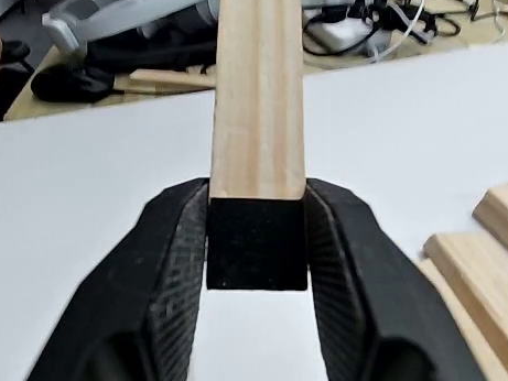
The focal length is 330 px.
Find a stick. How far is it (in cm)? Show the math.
Position in the image: (258, 60)
Edge pixels: (215, 98), (302, 98)
Apparent size = 302 − 215 = 87 px
True size ≈ 2.8 cm
Distance from the camera = focal length × true size / apparent size = 330 × 2.8 / 87 = 10.6 cm
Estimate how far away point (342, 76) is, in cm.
42.1
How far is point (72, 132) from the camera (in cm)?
35.5
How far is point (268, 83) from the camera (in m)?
0.11
